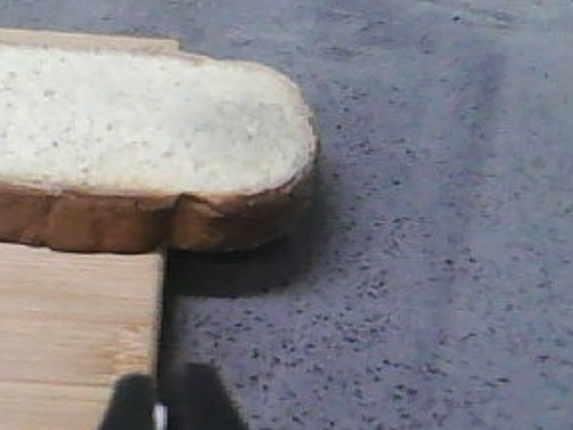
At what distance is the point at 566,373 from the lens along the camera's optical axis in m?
0.263

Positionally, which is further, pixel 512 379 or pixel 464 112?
pixel 464 112

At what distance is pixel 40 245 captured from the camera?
255 mm

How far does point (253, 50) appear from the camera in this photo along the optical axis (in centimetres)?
44.6

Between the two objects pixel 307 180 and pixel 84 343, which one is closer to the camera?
pixel 84 343

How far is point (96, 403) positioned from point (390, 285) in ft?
0.358

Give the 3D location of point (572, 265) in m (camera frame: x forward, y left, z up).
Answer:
(0.309, -0.084, -0.015)

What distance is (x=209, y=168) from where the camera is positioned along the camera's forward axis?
0.880 feet

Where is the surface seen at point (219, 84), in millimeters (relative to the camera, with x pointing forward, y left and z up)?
(319, 22, 43)

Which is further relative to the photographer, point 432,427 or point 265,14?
point 265,14

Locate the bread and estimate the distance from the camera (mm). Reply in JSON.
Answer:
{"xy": [64, 140], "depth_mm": 273}

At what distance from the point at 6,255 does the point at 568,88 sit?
277 mm

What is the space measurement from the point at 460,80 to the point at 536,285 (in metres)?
0.158

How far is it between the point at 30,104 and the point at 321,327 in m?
0.111

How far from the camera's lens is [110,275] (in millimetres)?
247

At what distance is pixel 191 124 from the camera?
0.954ft

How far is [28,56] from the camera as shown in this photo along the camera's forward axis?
1.059 feet

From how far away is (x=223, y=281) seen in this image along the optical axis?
0.280m
